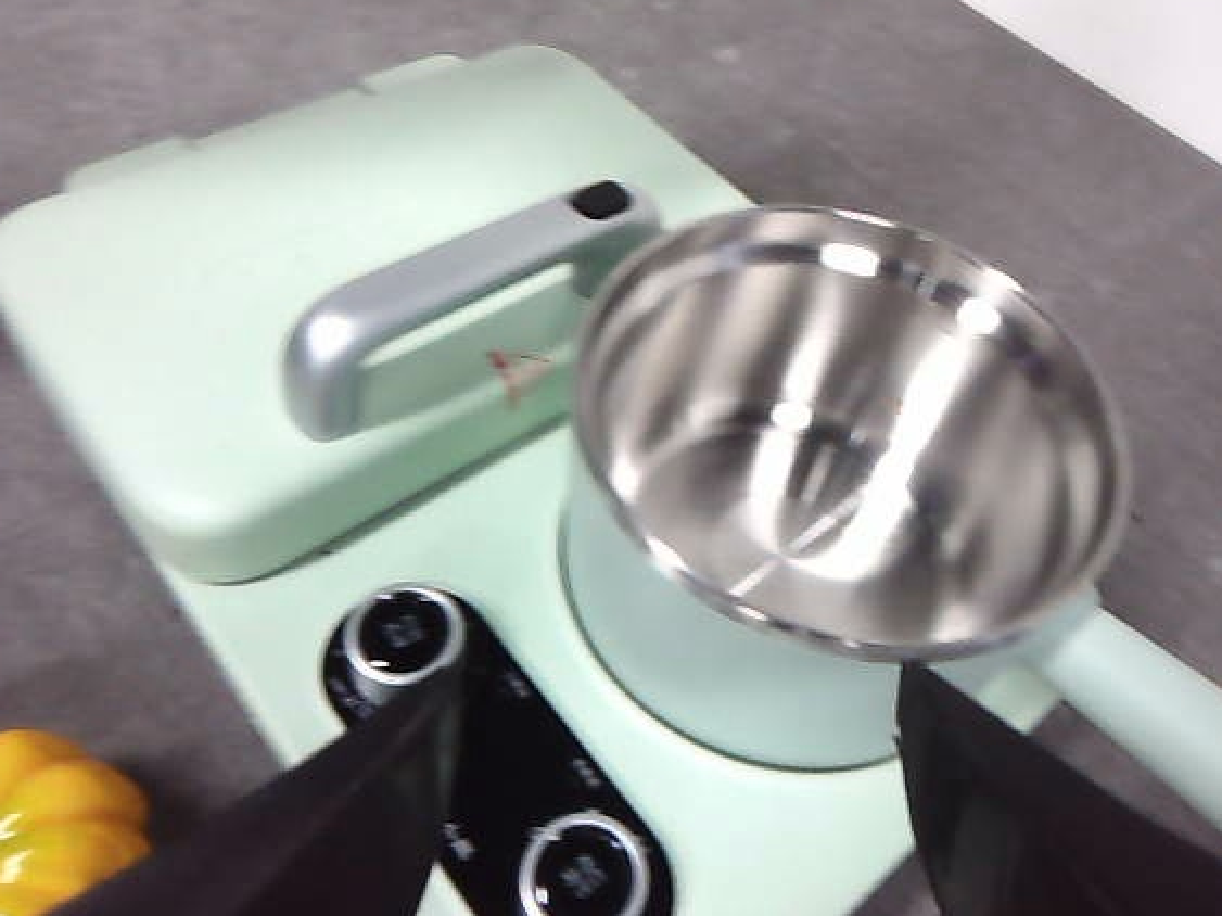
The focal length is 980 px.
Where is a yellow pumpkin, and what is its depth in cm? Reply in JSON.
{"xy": [55, 825], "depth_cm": 26.8}
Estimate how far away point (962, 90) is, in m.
0.645
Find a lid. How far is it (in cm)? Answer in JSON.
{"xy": [150, 287], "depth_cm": 33.3}
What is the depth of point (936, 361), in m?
0.317
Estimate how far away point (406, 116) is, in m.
0.404
